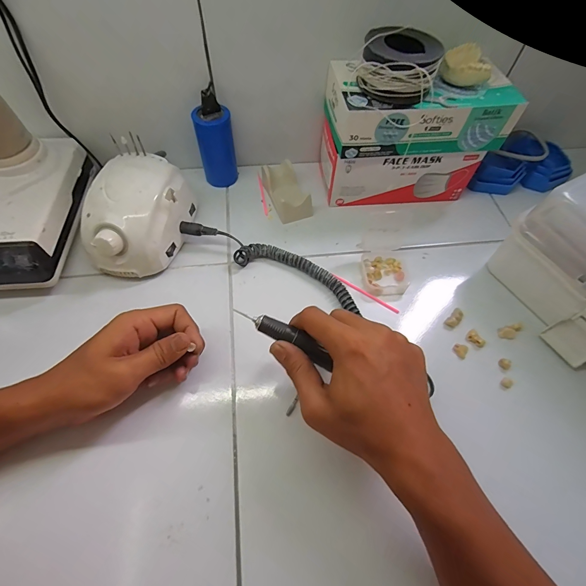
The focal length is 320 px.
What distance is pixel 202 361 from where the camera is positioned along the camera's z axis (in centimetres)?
35.1

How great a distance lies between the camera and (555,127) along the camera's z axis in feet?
1.944

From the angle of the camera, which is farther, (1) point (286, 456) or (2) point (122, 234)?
(2) point (122, 234)

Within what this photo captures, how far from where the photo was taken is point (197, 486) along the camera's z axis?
0.290 meters

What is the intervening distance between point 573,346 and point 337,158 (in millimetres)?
338

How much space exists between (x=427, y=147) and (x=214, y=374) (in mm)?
367

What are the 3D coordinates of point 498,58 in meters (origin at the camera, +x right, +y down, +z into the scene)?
(0.268, -0.306, 0.420)

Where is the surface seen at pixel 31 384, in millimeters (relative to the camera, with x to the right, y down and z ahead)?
(-219, 77, 270)

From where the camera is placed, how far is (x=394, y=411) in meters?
0.223

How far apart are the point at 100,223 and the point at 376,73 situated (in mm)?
338

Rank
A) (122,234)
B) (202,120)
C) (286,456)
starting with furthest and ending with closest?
(202,120) > (122,234) > (286,456)

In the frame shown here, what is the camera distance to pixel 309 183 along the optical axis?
0.498m

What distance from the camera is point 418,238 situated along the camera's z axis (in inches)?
17.34

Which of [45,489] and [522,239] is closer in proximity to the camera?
[45,489]

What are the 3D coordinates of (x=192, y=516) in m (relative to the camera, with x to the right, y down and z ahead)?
(-0.087, 0.193, 0.279)

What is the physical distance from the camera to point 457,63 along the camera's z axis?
363mm

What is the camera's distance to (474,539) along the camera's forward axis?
0.203 metres

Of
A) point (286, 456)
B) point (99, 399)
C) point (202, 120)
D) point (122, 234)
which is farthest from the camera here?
point (202, 120)

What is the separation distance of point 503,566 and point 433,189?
41.5 centimetres

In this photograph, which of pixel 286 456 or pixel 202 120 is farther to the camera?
pixel 202 120

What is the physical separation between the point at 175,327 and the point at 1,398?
0.465 ft

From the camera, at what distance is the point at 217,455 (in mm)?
304

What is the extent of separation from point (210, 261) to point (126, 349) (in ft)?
0.542
